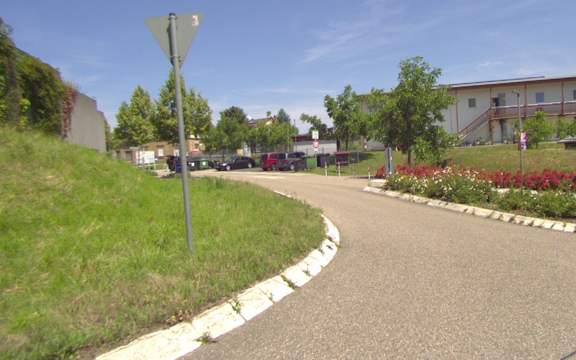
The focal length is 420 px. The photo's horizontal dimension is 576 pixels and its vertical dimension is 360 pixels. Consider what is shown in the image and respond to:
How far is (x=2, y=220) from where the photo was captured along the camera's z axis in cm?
687

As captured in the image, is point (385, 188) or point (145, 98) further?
point (145, 98)

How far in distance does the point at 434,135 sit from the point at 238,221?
20.3 m

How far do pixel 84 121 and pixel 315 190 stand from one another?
461 inches

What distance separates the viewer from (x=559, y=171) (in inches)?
705

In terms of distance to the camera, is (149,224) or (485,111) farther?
(485,111)

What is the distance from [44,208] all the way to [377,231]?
21.2 feet

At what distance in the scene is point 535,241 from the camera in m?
7.57

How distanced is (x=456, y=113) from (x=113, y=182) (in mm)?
41948

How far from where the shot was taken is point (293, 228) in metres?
7.44

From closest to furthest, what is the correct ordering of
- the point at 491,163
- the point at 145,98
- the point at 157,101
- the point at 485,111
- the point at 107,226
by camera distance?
the point at 107,226 < the point at 491,163 < the point at 157,101 < the point at 145,98 < the point at 485,111

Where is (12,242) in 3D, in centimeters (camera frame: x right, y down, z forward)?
(-375, 81, 600)

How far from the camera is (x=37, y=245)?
631 centimetres

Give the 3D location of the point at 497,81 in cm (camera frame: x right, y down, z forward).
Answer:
(2267, -1027, 4328)

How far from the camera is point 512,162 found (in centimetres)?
2257

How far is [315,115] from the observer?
40.2 metres

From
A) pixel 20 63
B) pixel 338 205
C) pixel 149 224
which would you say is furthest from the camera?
pixel 20 63

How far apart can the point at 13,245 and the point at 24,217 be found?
1.42 meters

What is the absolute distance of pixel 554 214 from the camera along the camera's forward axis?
385 inches

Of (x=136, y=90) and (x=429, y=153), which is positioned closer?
(x=429, y=153)

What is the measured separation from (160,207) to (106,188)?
197 centimetres

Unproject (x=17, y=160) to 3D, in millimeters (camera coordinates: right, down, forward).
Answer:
(-6277, -446, 10178)

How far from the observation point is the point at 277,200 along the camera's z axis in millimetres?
12410
